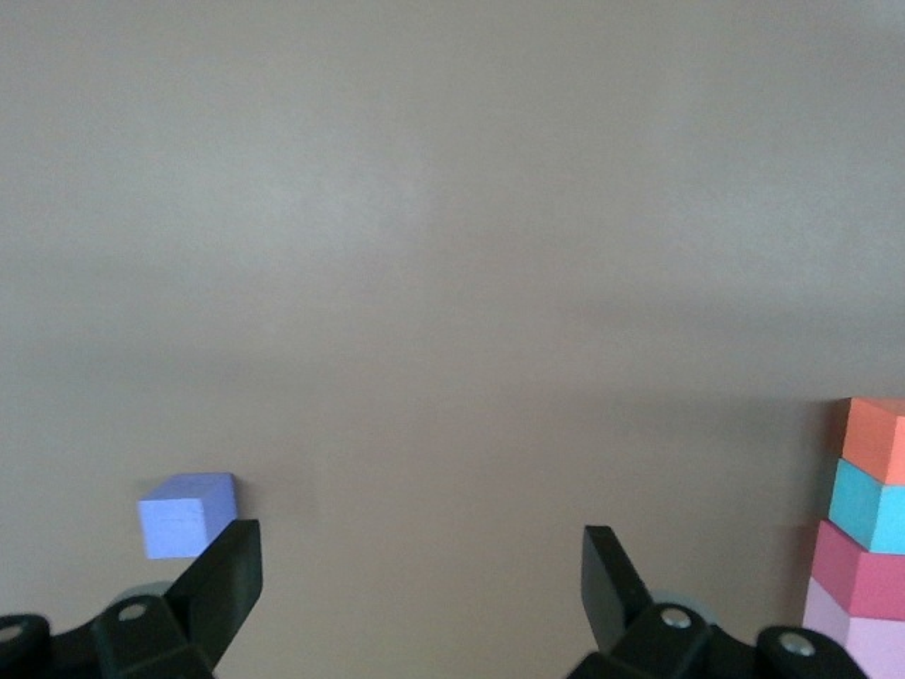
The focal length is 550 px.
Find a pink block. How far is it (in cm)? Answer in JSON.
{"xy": [866, 580], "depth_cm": 46.5}
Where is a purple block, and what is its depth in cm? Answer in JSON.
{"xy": [190, 508], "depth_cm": 49.6}
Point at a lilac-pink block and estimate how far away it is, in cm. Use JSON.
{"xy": [874, 642], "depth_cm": 47.2}
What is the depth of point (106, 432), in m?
0.553
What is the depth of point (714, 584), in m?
0.537
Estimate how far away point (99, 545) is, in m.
0.577
